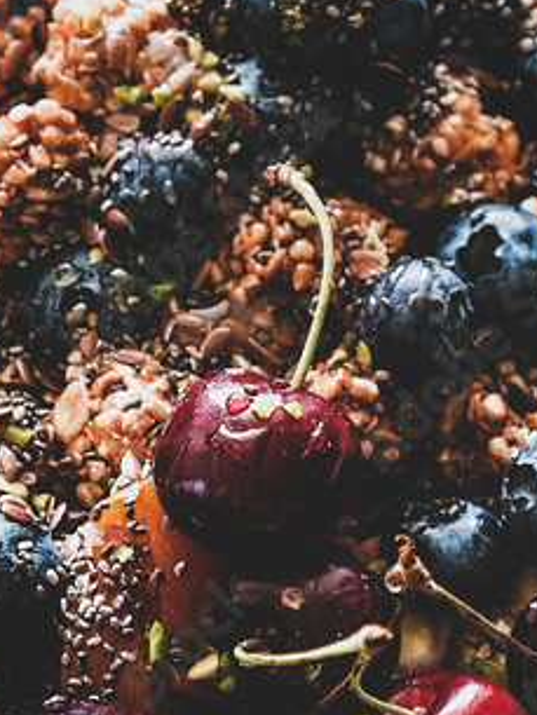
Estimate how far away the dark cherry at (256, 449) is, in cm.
46.4
